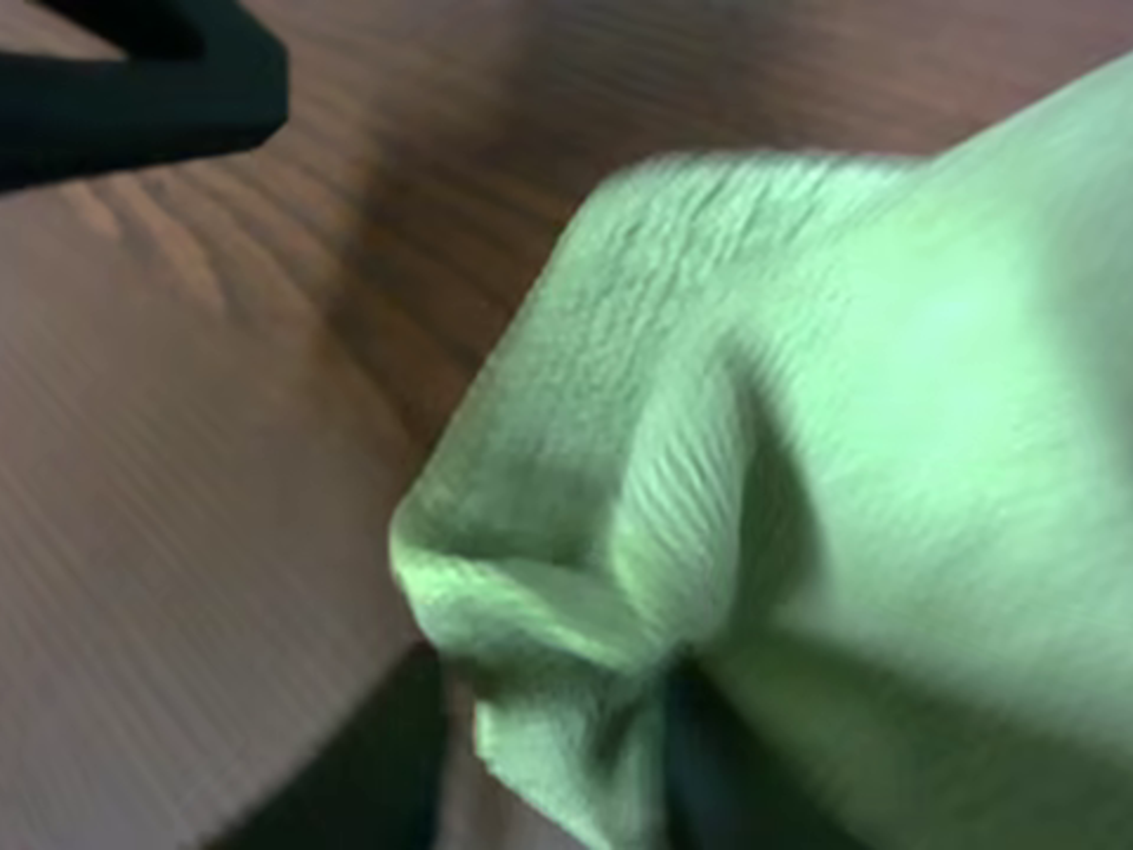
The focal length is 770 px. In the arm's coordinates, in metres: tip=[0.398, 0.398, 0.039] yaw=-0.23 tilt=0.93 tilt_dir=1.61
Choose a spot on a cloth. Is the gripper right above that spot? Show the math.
Cloth: pixel (874, 452)
Going straight down, the gripper lands at: (579, 714)
Gap right in the image ≈ 0.046 m
Gap up in the image ≈ 0.037 m
Image right, in the arm's axes = (cos(yaw), sin(yaw)) = (cos(-0.23), sin(-0.23)) = (0.974, -0.228)
Image up, in the arm's axes = (-sin(yaw), cos(yaw)) = (0.228, 0.974)
Move = gap right * image right + gap up * image up = 0.046 * (0.974, -0.228) + 0.037 * (0.228, 0.974) = (0.053, 0.026) m
New position = tip + move = (0.398, 0.398) + (0.053, 0.026) = (0.451, 0.424) m
Length of the move = sqrt(0.053^2 + 0.026^2) = 0.059 m
Lined up (within 0.02 m)? 0.059 >= 0.02, so no
